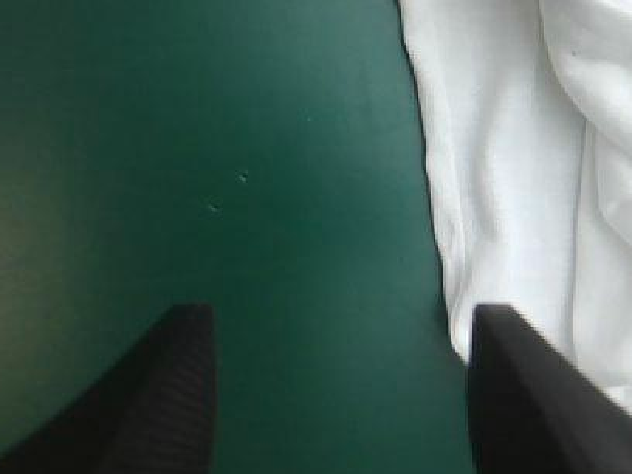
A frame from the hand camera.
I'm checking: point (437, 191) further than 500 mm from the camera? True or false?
False.
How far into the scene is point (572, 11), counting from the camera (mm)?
227
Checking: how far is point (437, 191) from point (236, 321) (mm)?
78
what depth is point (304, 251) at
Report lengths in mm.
253
